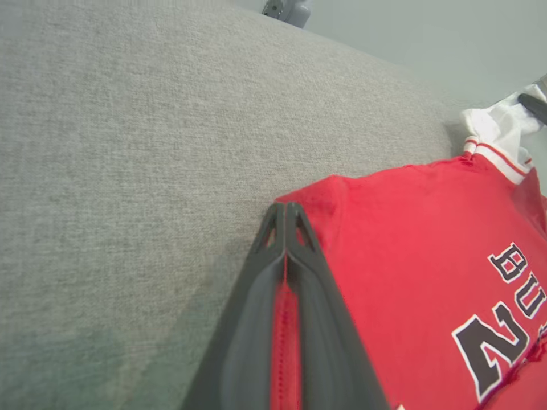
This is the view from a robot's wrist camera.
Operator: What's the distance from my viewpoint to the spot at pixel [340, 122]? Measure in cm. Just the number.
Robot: 20.5
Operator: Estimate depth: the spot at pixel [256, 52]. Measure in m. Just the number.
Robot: 0.200
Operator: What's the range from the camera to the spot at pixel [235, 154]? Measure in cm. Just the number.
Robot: 14.9
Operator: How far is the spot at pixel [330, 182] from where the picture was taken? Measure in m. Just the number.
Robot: 0.160
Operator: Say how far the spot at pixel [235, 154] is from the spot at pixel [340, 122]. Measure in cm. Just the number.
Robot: 9.7
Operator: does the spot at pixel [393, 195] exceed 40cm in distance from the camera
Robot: no
